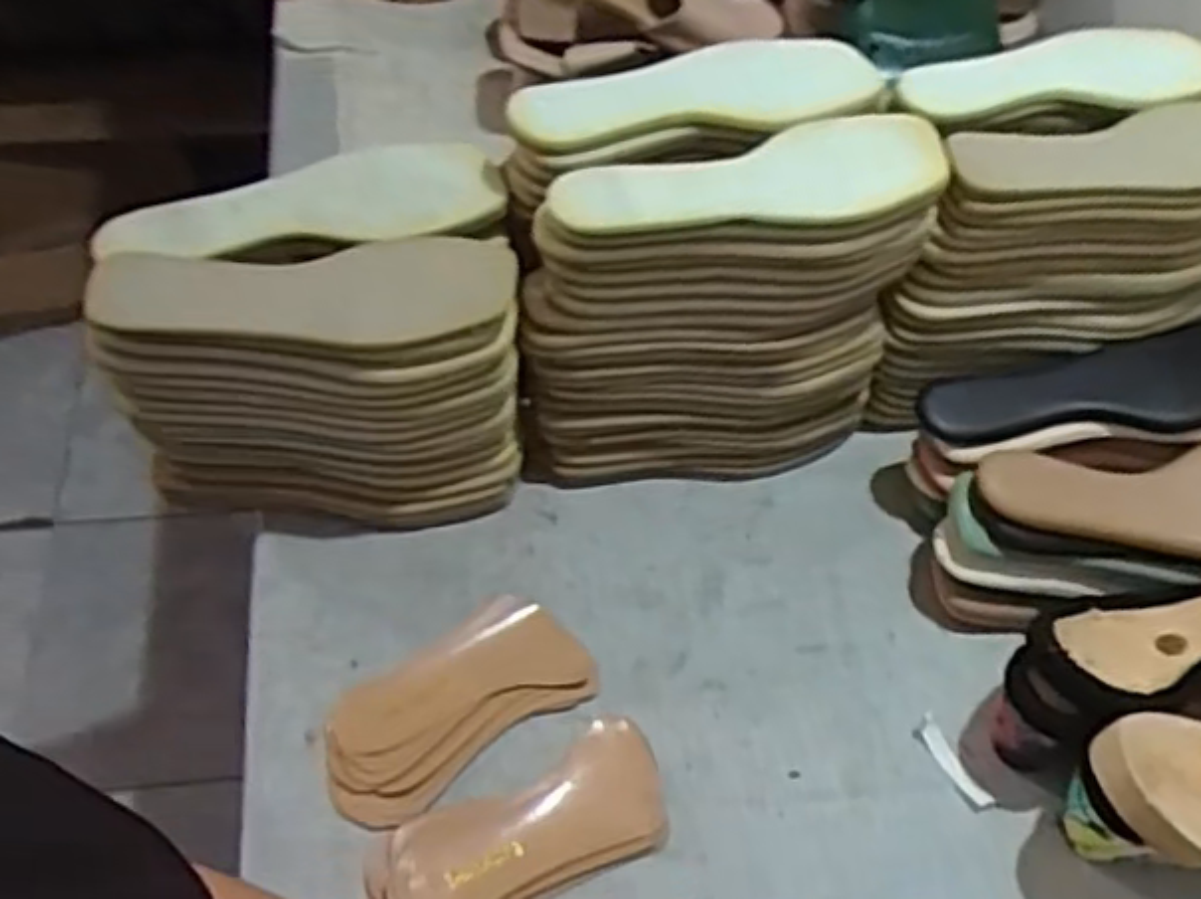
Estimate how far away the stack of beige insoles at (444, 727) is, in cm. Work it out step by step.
Opposite edges: (330, 798), (574, 634)
True size ~ 18.1 cm
Size in pixels = sqrt((574 - 330)**2 + (798 - 634)**2) = 294 px
Focal length ~ 1180 px
Distance = focal length * true size / size in pixels = 1180 * 18.1 / 294 = 72.6 cm
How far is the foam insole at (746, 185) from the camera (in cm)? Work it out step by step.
Opposite edges: (535, 215), (945, 154)
True size ~ 24.5 cm
Size in pixels = sqrt((945 - 535)**2 + (215 - 154)**2) = 415 px
Distance = focal length * true size / size in pixels = 1180 * 24.5 / 415 = 69.7 cm
